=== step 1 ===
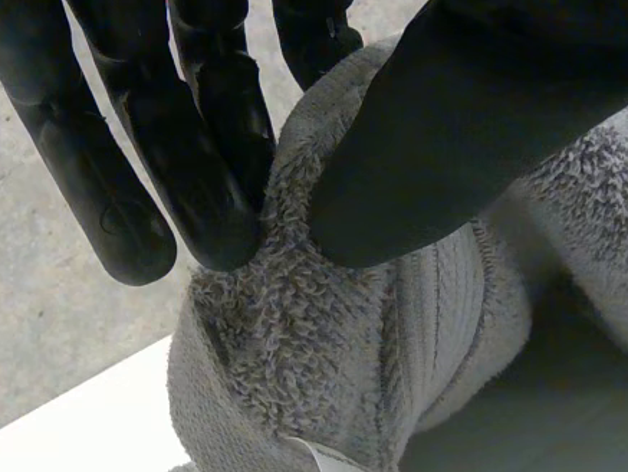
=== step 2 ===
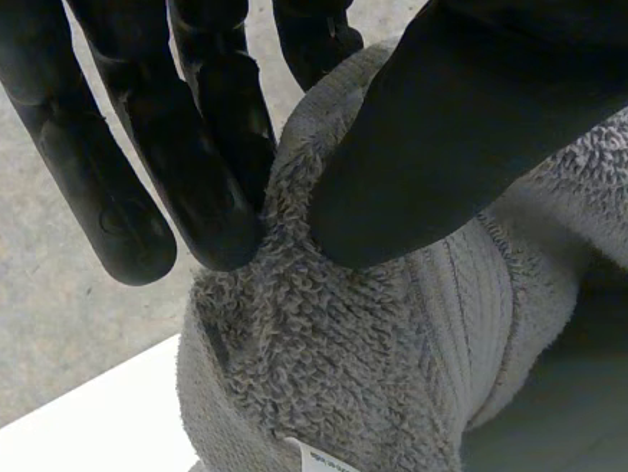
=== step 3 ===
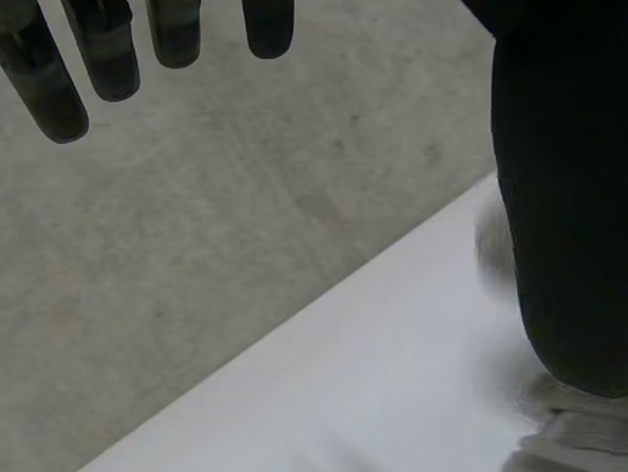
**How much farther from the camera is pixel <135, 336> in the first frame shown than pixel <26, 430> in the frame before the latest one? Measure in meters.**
0.103

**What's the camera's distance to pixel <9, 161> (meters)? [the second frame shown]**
0.633

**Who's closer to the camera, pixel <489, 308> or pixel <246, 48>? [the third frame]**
pixel <489, 308>

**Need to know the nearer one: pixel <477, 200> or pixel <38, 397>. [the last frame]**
pixel <38, 397>

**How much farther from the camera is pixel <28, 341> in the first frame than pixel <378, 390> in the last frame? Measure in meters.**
0.200

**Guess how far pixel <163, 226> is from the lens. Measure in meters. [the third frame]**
0.665

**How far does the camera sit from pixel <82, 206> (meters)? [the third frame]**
0.635

